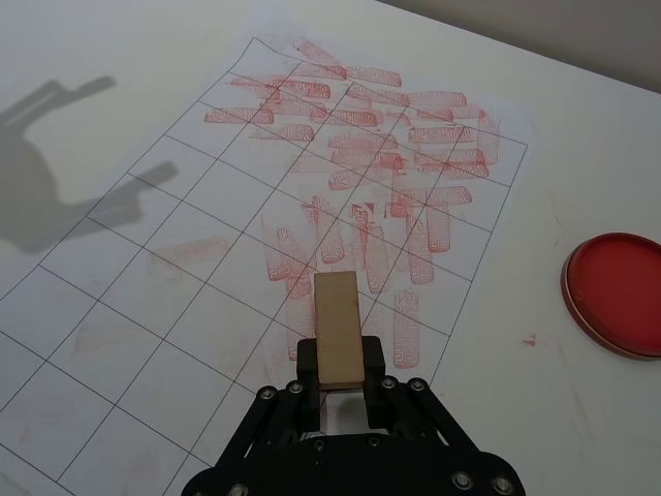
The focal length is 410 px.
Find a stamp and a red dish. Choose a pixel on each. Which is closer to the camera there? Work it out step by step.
Stamp: at (338, 344), depth ≈ 16.6 cm
Red dish: at (612, 296), depth ≈ 20.5 cm
Compare the depths: 16.6 < 20.5
Answer: stamp
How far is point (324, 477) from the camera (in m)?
0.100
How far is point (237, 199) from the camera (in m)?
0.220
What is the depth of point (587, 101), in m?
0.256
